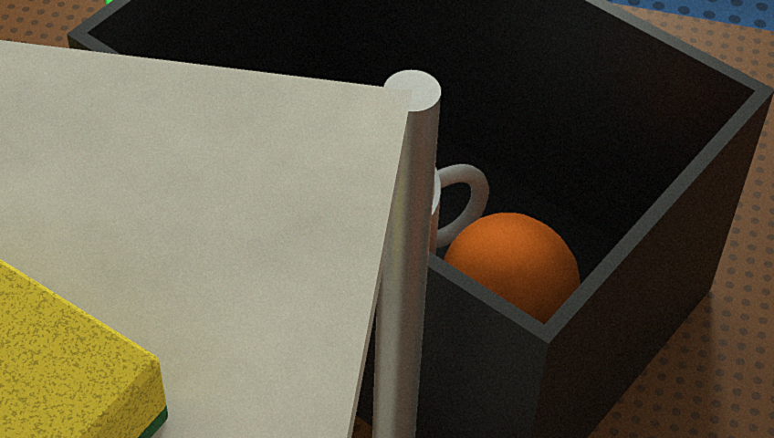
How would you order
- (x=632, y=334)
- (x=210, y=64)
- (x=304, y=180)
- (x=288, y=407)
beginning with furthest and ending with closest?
(x=210, y=64), (x=632, y=334), (x=304, y=180), (x=288, y=407)

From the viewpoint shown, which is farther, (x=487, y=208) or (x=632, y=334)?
(x=487, y=208)

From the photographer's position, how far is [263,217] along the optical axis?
20.15 inches

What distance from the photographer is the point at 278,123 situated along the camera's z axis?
0.539 meters

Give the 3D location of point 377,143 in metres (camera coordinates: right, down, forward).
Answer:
(-0.003, -0.027, 0.534)

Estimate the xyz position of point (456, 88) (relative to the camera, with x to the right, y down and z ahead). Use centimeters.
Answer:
(4.2, -7.9, 91.6)

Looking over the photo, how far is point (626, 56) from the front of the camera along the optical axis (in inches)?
31.54

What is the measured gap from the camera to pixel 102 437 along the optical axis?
0.427m

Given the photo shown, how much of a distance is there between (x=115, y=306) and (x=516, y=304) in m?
0.330

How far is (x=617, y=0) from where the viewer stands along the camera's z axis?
2.113 metres

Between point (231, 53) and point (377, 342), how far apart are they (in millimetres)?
285

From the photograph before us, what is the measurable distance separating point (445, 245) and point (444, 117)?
0.336 feet

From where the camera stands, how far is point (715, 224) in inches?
31.73

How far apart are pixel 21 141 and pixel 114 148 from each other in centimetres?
3.3

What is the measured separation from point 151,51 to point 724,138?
31.2 centimetres

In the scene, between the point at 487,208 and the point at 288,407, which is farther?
the point at 487,208

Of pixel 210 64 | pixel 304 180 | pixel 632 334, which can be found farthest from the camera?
pixel 210 64

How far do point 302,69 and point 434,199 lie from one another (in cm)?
20.8

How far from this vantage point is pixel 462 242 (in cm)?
79.9

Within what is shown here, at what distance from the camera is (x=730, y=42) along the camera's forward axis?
102.1 cm

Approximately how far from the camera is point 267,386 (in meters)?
0.469

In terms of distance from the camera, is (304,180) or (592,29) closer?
(304,180)

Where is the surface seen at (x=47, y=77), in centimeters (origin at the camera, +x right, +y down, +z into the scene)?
(-12.4, -5.2, 55.1)
